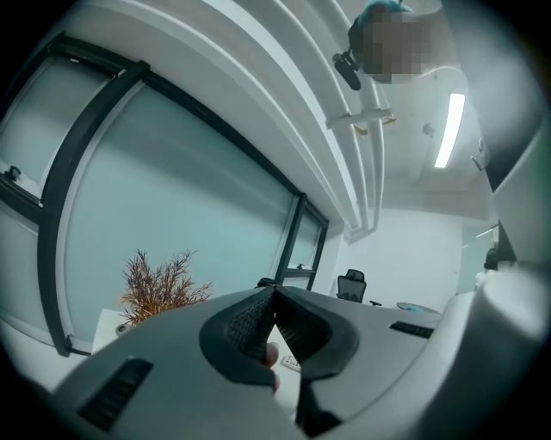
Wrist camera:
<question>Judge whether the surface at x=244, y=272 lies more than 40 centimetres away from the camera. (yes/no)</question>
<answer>Yes</answer>
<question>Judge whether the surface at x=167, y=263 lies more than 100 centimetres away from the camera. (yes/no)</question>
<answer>No</answer>
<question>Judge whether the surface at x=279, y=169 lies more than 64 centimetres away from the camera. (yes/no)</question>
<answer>Yes</answer>
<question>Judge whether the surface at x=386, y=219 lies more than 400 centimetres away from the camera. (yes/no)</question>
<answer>No</answer>
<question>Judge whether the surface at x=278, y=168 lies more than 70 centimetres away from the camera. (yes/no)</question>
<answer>Yes</answer>
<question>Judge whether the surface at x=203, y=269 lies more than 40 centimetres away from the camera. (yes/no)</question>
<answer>Yes</answer>
